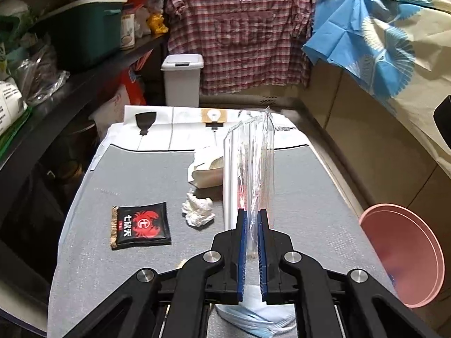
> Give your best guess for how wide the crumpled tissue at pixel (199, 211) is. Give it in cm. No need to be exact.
about 5 cm
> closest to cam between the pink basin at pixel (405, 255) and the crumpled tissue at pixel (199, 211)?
the crumpled tissue
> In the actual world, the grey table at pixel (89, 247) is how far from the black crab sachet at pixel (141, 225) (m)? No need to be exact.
about 0.09 m
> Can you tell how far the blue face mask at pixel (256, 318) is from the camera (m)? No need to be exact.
about 0.18 m
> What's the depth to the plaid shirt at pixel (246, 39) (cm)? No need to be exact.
about 102 cm
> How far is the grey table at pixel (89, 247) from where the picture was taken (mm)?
about 211 mm
